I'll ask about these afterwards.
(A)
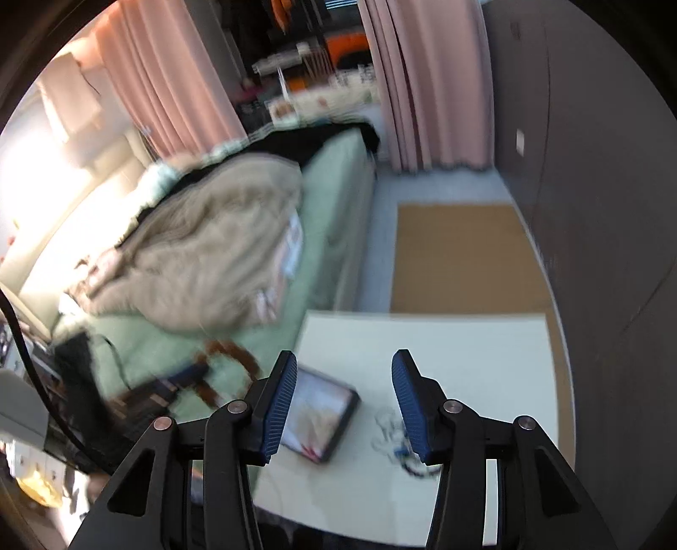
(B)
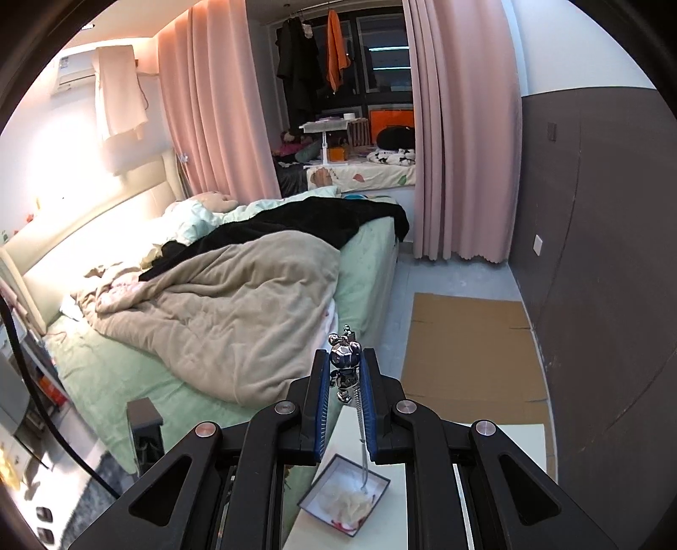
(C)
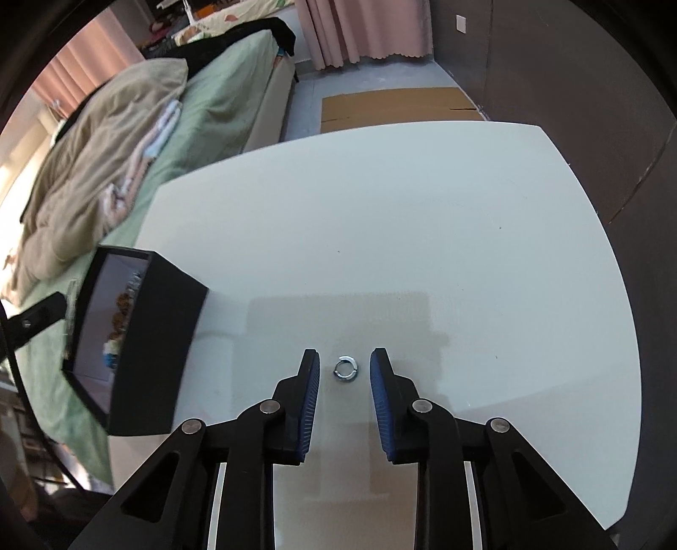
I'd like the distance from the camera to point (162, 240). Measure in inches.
8.2 inches
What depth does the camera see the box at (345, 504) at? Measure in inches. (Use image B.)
12.6 inches
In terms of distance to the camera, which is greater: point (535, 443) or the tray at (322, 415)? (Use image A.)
the tray at (322, 415)
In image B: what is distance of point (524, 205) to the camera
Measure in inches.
49.7 inches
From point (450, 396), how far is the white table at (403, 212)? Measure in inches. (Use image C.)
4.6 inches
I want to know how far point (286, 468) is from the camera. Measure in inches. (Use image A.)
12.7 inches
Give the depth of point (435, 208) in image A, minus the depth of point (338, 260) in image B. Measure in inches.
16.3 inches
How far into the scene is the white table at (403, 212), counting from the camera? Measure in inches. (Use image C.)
6.4 inches
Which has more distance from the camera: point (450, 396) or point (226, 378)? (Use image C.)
point (226, 378)
